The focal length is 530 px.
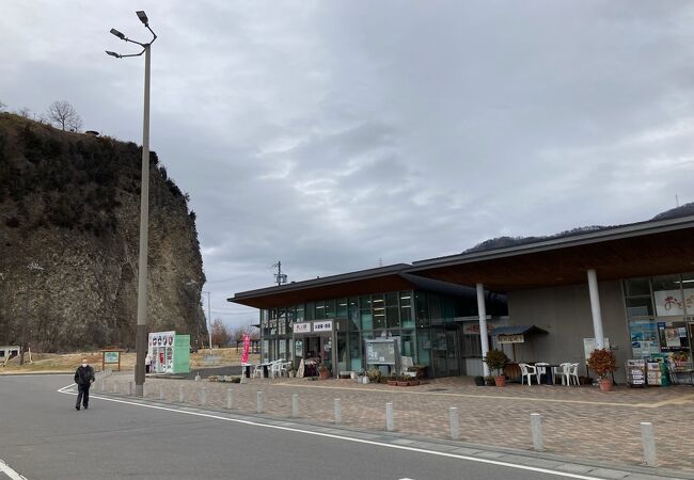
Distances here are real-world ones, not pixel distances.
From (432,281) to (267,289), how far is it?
390 inches

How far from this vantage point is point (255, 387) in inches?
931

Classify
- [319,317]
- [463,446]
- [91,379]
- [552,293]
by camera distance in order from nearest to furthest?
1. [463,446]
2. [91,379]
3. [552,293]
4. [319,317]

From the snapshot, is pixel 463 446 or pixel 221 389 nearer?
pixel 463 446

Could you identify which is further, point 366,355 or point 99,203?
point 99,203

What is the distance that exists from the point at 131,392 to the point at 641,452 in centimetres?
1877

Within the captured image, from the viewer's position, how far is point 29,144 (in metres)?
73.8

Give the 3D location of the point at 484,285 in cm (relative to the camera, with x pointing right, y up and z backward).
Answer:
(618, -204, -2398)

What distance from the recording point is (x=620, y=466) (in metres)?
7.54

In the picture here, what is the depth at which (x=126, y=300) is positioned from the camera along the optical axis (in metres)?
75.4

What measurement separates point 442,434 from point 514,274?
483 inches

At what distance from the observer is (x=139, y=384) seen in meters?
20.0

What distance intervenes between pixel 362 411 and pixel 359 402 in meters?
2.21

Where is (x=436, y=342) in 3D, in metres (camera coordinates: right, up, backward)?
(4.48, -5.18, -26.75)

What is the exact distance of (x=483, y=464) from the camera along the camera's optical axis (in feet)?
25.8

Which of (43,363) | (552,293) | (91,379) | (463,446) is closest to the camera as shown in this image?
(463,446)

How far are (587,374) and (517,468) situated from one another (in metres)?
17.2

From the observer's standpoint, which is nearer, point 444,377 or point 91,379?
point 91,379

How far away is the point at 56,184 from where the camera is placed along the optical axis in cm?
7331

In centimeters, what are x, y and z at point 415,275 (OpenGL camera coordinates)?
(320, -166, -2475)

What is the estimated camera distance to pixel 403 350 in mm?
26250

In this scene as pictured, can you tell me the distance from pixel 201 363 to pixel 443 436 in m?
42.9

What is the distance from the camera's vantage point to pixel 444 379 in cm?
2569
